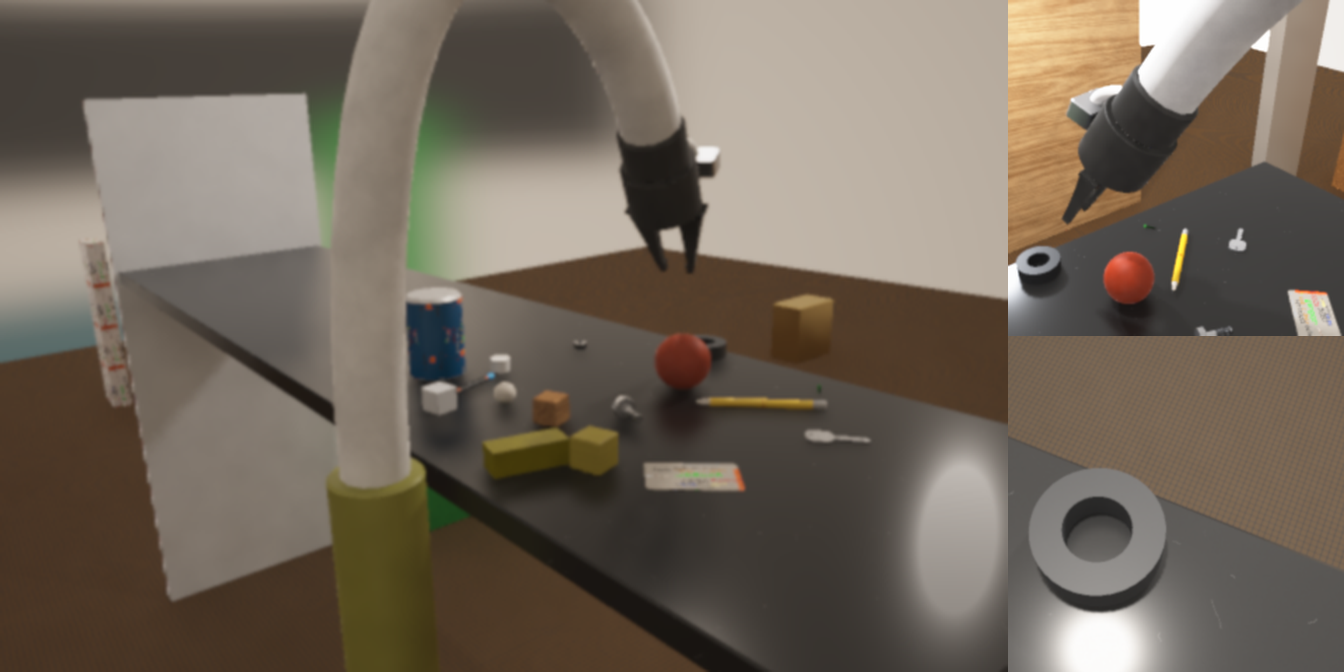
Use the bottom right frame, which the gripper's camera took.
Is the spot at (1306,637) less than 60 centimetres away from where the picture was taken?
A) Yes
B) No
A) Yes
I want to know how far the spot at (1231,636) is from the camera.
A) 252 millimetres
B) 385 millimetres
A) 252 millimetres
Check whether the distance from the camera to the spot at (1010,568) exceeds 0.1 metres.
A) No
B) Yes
B) Yes
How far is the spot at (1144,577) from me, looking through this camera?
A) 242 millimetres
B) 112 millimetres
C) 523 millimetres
A) 242 millimetres
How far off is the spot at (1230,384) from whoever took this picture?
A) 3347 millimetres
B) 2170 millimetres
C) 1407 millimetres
C) 1407 millimetres
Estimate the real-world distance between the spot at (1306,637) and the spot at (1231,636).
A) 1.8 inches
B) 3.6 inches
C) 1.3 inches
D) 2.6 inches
C) 1.3 inches
